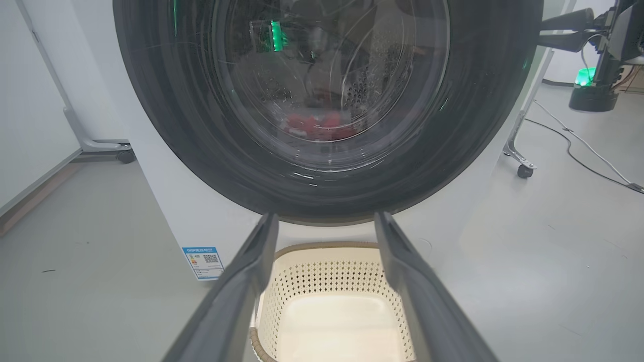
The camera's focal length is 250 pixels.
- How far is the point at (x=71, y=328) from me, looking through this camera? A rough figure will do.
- 15 inches
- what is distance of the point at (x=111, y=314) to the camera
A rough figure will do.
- 16 inches
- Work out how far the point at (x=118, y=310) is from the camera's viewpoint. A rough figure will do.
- 16 inches
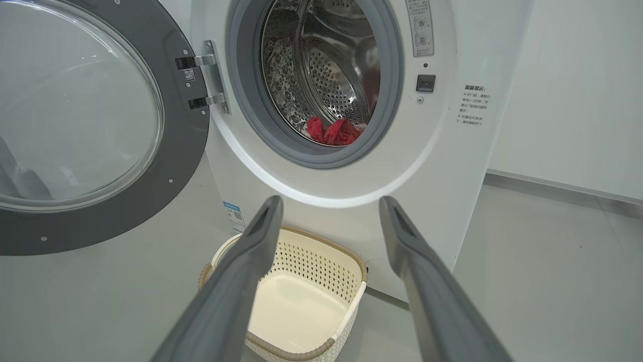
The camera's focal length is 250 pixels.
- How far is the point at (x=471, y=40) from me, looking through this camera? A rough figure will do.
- 10 inches
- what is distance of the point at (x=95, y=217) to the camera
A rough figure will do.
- 16 inches
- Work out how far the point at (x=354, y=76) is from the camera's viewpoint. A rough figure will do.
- 28 inches
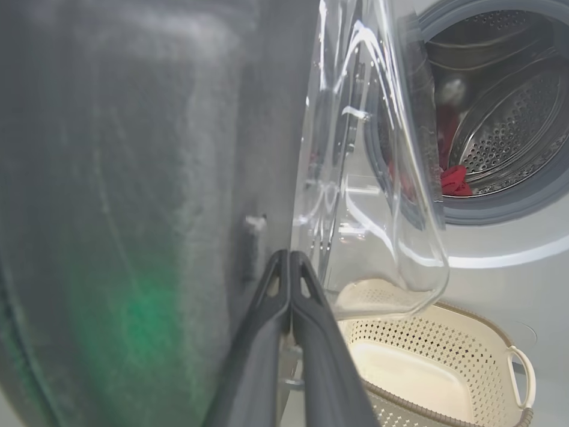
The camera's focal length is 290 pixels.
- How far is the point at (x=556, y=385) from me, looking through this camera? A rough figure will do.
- 22 inches
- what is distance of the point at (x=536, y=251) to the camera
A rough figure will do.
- 18 inches
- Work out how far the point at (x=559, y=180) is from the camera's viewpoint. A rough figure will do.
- 16 inches
